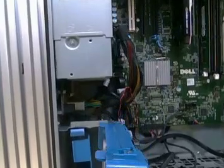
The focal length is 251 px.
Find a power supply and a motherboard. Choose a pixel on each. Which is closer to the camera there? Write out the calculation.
Power supply: pixel (82, 11), depth ≈ 27.9 cm
Motherboard: pixel (201, 49), depth ≈ 43.1 cm
Depths: 27.9 < 43.1
Closer: power supply
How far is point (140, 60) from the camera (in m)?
0.433
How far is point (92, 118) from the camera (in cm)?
35.7
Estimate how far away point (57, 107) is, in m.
0.298
